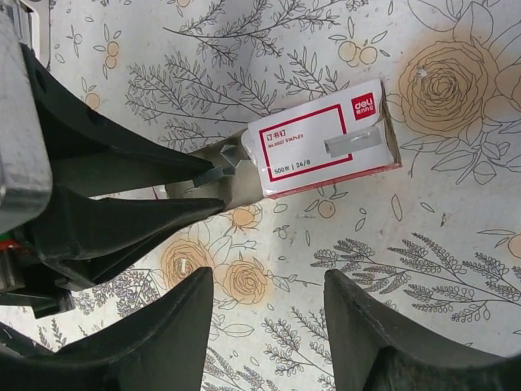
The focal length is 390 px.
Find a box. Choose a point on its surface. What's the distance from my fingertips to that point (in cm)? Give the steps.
Where the fingertips would meet: pixel (267, 278), depth ≈ 14.9 cm
Box: pixel (333, 139), depth ≈ 18.2 cm
Forward = object depth - fingertip depth = 18.2 - 14.9 = 3.3 cm
Right of the fingertips ≈ 3.0 cm
Down from the fingertips ≈ -6.0 cm
Distance = √(forward² + right² + down²) = √(3.3² + 3.0² + (-6.0)²) = 7.5 cm
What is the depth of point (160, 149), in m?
0.184
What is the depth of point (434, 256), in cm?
18.3
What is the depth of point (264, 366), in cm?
23.0
